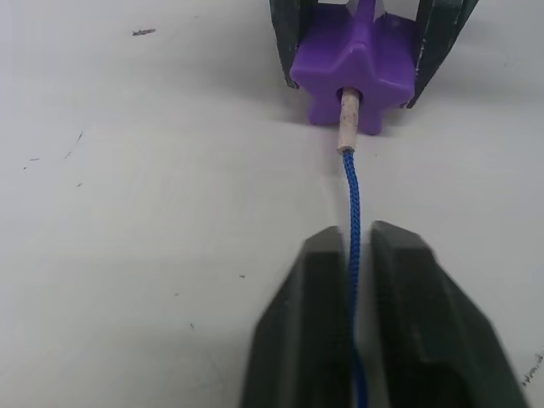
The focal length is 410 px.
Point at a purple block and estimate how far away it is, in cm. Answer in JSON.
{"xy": [356, 46], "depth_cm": 9.6}
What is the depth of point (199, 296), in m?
0.095
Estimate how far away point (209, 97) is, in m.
0.127
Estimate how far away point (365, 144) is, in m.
0.123
